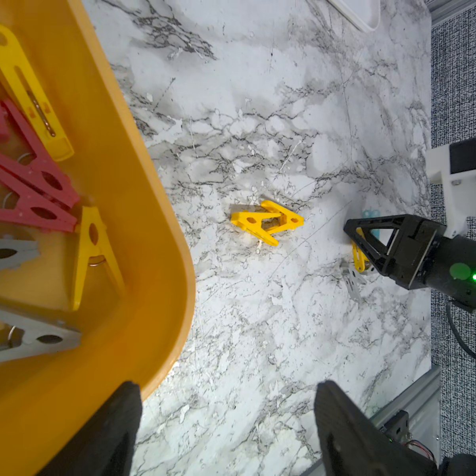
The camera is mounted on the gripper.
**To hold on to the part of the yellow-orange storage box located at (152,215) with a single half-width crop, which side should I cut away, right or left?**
right

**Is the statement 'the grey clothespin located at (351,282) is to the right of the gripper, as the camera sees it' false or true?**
true

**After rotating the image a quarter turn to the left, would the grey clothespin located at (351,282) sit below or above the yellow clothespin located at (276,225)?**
above

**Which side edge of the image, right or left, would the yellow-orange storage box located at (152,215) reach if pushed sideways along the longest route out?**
right

